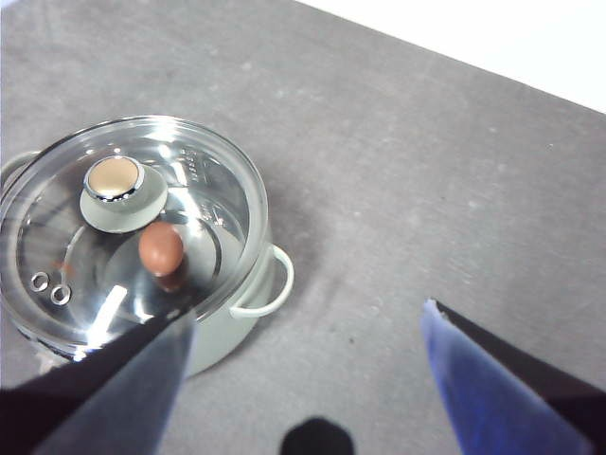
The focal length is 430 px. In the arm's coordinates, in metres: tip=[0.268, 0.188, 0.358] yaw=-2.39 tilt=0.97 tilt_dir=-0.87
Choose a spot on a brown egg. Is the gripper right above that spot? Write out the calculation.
Brown egg: at (160, 248)
Where the gripper would land: (275, 449)
Error right in the image ≈ -0.126 m
Error up in the image ≈ 0.164 m
Image right, in the arm's axes = (cos(yaw), sin(yaw)) = (cos(-2.39), sin(-2.39)) = (-0.731, -0.683)
Image up, in the arm's axes = (-sin(yaw), cos(yaw)) = (0.683, -0.731)
Move = error right × image right + error up × image up = -0.126 × (-0.731, -0.683) + 0.164 × (0.683, -0.731) = (0.204, -0.034) m
Goal = tip + move = (0.268, 0.188) + (0.204, -0.034) = (0.472, 0.154) m
Distance to move = √(0.204² + (-0.034)²) = 0.207 m
Lined up (within 0.02 m)? 0.207 ≥ 0.02, so no
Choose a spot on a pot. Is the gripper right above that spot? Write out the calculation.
Pot: at (226, 335)
Where the gripper would land: (275, 449)
Error right in the image ≈ -0.052 m
Error up in the image ≈ 0.083 m
Image right, in the arm's axes = (cos(yaw), sin(yaw)) = (cos(-2.39), sin(-2.39)) = (-0.731, -0.683)
Image up, in the arm's axes = (-sin(yaw), cos(yaw)) = (0.683, -0.731)
Move = error right × image right + error up × image up = -0.052 × (-0.731, -0.683) + 0.083 × (0.683, -0.731) = (0.095, -0.025) m
Goal = tip + move = (0.268, 0.188) + (0.095, -0.025) = (0.363, 0.163) m
Distance to move = √(0.095² + (-0.025)²) = 0.098 m
Lined up (within 0.02 m)? 0.098 ≥ 0.02, so no
